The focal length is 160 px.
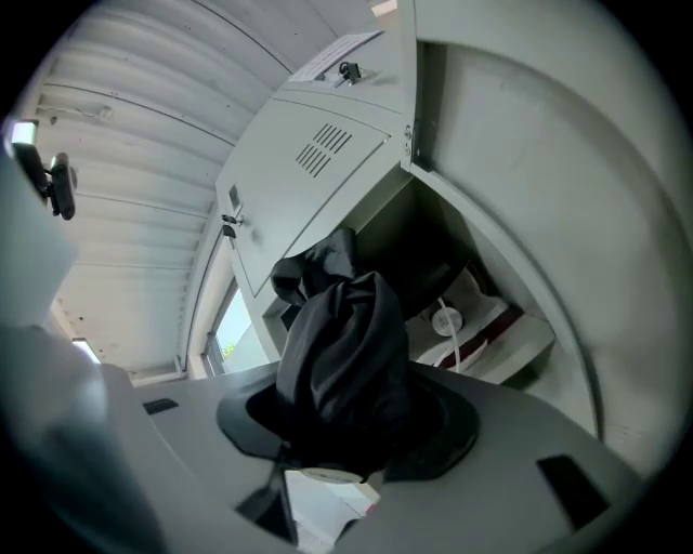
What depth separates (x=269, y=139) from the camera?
0.231 meters

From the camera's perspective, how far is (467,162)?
3.32 inches

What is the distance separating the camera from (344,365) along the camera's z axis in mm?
71

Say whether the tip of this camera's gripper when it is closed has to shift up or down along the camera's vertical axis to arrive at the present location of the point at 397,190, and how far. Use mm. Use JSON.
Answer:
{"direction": "up", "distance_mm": 135}

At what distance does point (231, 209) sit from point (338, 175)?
257 mm

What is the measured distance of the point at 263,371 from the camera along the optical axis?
0.078 m

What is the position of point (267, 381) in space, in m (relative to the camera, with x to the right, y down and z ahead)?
(-0.040, 0.054, 0.070)

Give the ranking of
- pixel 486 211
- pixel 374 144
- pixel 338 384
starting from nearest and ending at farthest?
pixel 338 384 < pixel 486 211 < pixel 374 144

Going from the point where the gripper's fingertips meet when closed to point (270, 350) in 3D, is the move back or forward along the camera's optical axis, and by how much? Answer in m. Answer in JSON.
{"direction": "forward", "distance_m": 0.084}

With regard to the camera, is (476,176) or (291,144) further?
(291,144)

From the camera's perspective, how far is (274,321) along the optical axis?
207mm

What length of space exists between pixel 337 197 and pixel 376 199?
0.037 meters

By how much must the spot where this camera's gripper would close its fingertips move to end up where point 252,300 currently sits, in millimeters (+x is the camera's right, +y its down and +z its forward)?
(-126, -18, 106)

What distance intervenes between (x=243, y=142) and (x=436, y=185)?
464mm

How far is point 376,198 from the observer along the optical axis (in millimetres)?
141

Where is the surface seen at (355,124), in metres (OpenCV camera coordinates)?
(0.010, -0.167, 0.143)

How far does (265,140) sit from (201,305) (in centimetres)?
229.8

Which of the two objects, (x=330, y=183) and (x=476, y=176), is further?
(x=330, y=183)

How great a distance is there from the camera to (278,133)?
217 millimetres

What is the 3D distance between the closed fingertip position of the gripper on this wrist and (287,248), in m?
0.126

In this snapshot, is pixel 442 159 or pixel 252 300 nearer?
pixel 442 159

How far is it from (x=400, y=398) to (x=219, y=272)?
200.4 centimetres

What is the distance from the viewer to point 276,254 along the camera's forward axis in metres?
0.189

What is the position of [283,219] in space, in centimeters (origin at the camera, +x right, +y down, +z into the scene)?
(-7.7, -6.9, 18.7)

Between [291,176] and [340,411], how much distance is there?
9.29 inches

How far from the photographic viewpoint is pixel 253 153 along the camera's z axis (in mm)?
254

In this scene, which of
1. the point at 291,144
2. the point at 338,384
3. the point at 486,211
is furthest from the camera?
the point at 291,144
